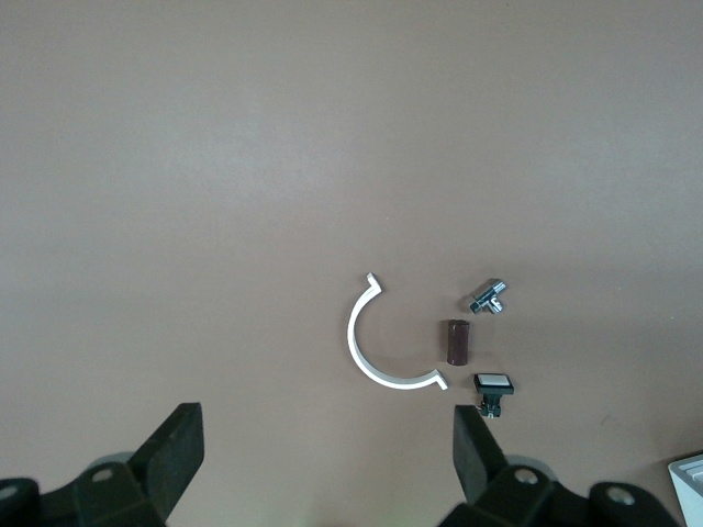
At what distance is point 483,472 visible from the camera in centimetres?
11.7

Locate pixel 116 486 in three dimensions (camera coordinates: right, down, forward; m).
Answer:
(-0.056, 0.052, 0.100)

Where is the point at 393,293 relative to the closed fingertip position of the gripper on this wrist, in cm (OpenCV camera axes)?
(6.7, -2.5, 46.0)

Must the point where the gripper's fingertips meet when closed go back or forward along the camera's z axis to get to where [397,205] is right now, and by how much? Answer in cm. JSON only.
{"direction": "forward", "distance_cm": 44.1}

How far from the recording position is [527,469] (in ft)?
0.369

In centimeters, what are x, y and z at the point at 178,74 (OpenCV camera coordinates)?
(-25.0, -27.5, 59.8)

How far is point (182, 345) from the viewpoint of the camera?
66.2 centimetres

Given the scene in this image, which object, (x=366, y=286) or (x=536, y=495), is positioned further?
(x=366, y=286)

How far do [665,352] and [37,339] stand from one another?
96.0 cm

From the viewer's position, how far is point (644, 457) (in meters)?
0.634

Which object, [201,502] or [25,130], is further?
[201,502]

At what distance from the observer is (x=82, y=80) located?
60.9 cm

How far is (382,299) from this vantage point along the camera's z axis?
628 mm

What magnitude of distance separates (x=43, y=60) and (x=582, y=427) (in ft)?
3.142

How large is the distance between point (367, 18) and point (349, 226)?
11.08 inches

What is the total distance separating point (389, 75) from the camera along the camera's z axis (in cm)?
57.8

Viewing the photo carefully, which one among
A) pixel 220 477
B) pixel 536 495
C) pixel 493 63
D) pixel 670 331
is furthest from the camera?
pixel 220 477

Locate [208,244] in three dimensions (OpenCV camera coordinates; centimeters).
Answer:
(-21.9, -3.6, 63.4)

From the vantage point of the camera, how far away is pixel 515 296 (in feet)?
2.008

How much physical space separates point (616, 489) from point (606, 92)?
23.96 inches

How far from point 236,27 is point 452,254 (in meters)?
0.435

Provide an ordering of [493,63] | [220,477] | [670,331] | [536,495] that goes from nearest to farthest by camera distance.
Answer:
[536,495] → [493,63] → [670,331] → [220,477]

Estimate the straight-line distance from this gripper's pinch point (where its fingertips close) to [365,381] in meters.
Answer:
0.498

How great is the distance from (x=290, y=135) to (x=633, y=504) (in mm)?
581

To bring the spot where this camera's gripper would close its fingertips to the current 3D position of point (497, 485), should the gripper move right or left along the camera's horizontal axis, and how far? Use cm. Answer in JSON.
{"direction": "right", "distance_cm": 4.6}

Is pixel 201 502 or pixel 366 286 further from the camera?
pixel 201 502

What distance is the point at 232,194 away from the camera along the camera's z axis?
61.9 centimetres
